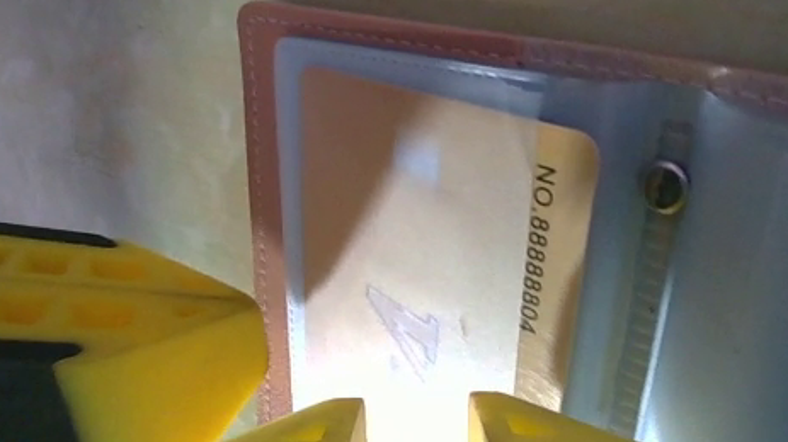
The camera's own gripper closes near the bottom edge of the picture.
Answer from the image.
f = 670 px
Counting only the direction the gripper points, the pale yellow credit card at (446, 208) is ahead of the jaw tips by 1.7cm.
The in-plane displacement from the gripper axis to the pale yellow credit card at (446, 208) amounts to 0.4cm right and 2.6cm up.
